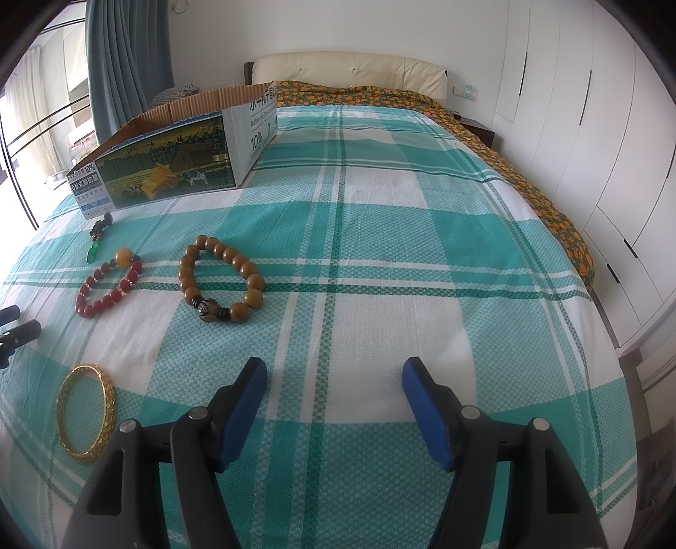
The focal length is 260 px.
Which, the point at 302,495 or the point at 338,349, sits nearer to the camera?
the point at 302,495

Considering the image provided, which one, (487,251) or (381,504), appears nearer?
(381,504)

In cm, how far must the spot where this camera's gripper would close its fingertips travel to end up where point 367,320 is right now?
2.8

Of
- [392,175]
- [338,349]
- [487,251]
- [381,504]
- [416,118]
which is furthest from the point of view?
[416,118]

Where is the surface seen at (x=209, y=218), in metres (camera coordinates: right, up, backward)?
(-0.106, 0.063, -0.198)

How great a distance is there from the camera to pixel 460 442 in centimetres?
6.1

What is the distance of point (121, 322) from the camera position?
13.0 centimetres

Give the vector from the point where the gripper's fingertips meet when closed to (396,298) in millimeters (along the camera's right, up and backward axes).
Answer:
(35, 32, -15)

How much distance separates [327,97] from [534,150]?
1645 mm

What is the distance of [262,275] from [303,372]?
0.07 m

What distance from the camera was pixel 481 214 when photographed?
0.20m

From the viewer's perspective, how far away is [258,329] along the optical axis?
13.1cm

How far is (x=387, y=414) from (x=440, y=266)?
10.2 cm

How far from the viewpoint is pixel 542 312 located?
0.437ft

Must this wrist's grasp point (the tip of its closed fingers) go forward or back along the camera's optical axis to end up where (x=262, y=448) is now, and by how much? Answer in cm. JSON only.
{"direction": "back", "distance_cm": 3.6}

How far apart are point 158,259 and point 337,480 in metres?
0.19

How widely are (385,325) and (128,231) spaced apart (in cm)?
25.4

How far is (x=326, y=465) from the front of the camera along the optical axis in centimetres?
8.9

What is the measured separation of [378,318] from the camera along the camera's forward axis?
0.14 metres

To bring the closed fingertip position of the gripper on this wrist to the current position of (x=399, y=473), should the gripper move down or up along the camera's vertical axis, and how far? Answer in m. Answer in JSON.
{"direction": "down", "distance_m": 0.038}

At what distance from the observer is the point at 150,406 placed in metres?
0.10

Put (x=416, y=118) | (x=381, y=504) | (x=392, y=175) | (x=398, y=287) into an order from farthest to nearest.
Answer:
(x=416, y=118)
(x=392, y=175)
(x=398, y=287)
(x=381, y=504)

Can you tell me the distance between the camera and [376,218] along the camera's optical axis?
0.629ft

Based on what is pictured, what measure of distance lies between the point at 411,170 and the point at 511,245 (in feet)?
0.45

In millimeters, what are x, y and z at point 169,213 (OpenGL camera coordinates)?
(-160, 76, -209)

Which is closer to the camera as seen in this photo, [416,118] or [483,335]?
[483,335]

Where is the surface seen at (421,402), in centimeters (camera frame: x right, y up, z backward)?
(3.3, -4.1, -8.6)
